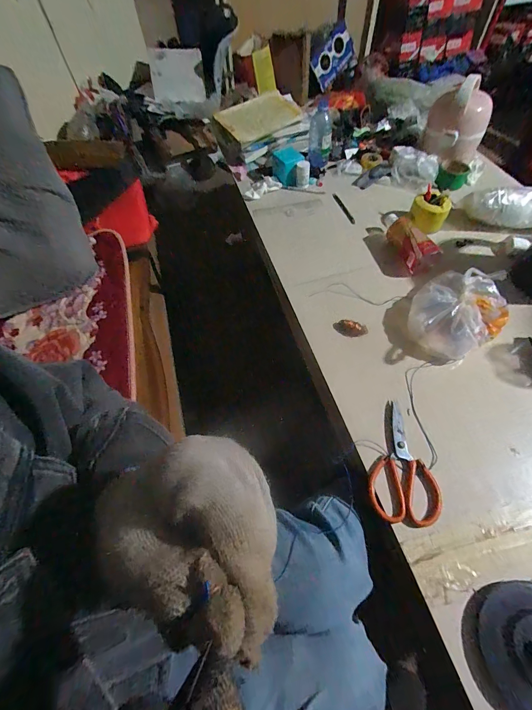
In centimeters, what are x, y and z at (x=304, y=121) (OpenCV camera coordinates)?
(12.3, -74.1, 99.9)

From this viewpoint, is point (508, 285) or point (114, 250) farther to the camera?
point (114, 250)

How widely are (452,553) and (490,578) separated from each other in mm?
53

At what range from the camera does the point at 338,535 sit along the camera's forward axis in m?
0.406

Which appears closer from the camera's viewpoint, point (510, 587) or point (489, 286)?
point (510, 587)

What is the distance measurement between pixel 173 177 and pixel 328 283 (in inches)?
49.81

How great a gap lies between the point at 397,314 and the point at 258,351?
0.323m

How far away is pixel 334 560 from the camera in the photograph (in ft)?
1.256

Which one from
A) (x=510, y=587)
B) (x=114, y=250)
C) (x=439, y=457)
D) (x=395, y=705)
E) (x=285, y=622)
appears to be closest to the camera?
(x=285, y=622)

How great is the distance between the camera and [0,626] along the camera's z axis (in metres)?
0.150

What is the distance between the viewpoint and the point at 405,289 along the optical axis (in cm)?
72.0

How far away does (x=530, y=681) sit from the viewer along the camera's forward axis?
365mm

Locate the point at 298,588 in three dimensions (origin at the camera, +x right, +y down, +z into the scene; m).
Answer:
(0.039, 0.278, 0.376)

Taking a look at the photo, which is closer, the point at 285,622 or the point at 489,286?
the point at 285,622

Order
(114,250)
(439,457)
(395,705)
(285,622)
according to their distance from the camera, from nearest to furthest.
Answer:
(285,622)
(439,457)
(395,705)
(114,250)

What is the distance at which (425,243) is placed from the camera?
2.323 feet

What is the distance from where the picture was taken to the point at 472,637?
40.1 centimetres

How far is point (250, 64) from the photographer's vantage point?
77.28 inches

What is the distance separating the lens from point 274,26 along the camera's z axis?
1.854m

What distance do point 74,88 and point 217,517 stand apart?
1787mm

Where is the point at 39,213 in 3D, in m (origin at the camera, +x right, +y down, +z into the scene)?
(-0.648, -0.406, 0.901)

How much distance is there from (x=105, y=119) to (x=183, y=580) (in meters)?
1.833

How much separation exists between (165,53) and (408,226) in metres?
1.464
